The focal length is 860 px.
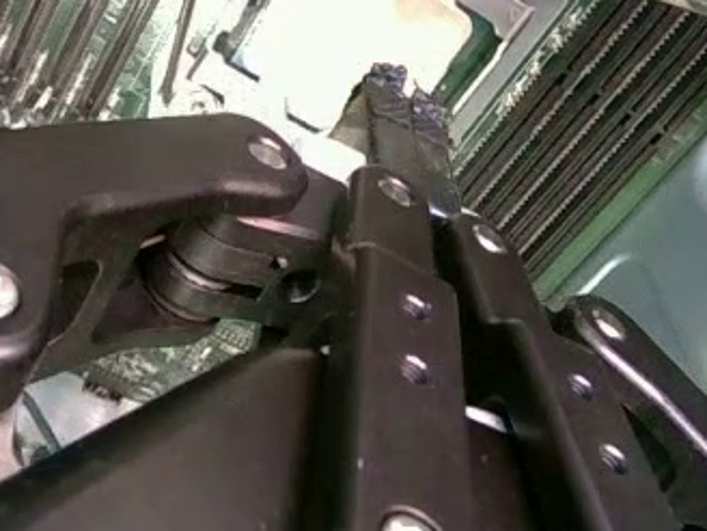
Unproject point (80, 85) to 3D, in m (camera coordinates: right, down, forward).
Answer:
(-0.067, -0.044, 0.205)

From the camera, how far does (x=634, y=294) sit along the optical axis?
0.221 metres

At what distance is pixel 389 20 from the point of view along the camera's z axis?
192 mm

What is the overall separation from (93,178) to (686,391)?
3.12 inches

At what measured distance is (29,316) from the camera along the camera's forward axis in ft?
0.229

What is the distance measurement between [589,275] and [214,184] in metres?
0.161

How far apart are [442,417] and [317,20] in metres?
0.133

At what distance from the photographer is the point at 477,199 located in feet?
0.747

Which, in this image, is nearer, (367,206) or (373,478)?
(373,478)

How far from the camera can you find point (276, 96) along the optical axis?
203 millimetres

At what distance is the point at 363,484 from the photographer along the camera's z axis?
6.7 centimetres

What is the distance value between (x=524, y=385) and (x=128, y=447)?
0.045 m

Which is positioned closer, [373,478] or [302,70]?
[373,478]

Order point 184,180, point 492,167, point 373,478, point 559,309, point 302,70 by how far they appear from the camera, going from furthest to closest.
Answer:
point 492,167 > point 302,70 > point 559,309 > point 184,180 > point 373,478

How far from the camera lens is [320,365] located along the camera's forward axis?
0.289ft

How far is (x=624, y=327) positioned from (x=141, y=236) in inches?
2.70

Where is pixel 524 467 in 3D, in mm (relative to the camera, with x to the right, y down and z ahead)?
(17, 20, 89)

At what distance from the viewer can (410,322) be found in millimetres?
90

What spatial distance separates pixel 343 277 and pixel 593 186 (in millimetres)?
145

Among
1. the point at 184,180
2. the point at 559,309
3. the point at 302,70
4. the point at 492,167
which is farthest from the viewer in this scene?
the point at 492,167

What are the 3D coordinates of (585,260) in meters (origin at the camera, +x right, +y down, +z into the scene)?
(0.064, -0.002, 0.241)

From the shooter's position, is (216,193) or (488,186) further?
(488,186)

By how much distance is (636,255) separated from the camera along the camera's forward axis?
0.745 ft
